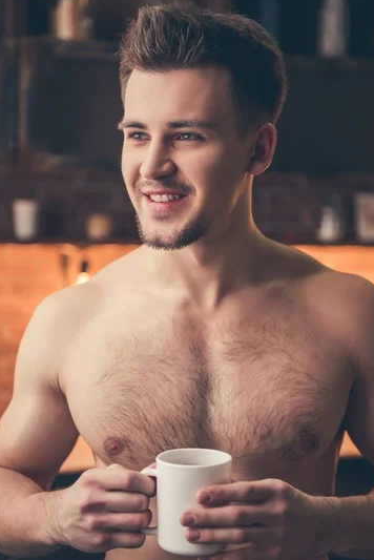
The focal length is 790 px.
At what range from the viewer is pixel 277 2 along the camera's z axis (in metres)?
3.24

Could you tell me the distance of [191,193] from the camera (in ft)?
4.30

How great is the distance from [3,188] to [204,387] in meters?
2.09

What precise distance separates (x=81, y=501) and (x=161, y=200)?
1.62 feet

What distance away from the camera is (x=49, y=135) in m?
2.99

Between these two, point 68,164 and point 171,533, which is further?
point 68,164

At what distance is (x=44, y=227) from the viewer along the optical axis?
10.8 ft

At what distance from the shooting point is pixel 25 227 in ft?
10.4

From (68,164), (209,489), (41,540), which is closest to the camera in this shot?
(209,489)

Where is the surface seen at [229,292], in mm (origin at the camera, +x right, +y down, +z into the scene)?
(79, 23, 1463)

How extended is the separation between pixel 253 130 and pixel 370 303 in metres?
0.38

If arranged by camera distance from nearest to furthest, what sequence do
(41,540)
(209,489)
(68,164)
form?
(209,489) < (41,540) < (68,164)

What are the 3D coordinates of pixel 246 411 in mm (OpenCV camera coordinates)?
(101, 223, 1341)

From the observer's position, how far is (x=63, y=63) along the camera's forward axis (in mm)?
3021

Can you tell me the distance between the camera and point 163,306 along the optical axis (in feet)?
4.79

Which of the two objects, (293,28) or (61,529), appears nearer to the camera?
(61,529)

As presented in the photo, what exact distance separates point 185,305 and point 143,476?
0.46 m

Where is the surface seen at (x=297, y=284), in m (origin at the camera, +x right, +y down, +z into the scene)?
(0.21, 0.01, 1.49)

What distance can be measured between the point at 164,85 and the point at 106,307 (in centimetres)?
43

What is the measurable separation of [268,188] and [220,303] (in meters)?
2.10

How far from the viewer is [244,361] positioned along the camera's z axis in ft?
4.53

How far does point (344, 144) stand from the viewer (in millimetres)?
3350

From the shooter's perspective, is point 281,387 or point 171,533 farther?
point 281,387
